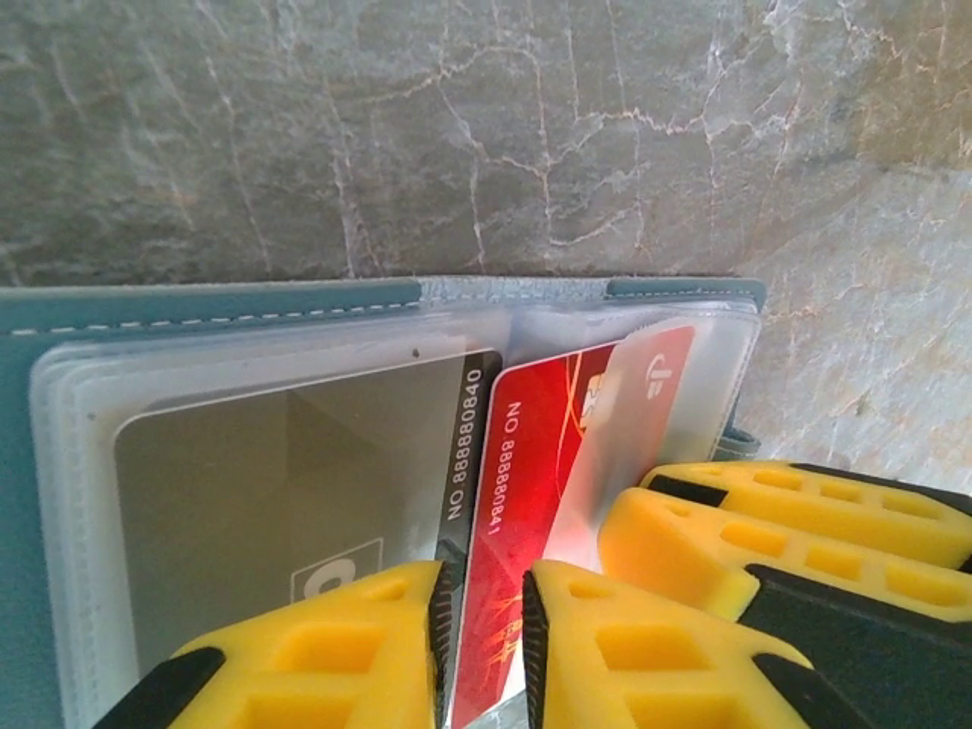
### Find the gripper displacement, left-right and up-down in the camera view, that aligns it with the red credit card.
Right 10 millimeters, up 20 millimeters

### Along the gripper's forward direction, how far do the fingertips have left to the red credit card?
22 millimeters

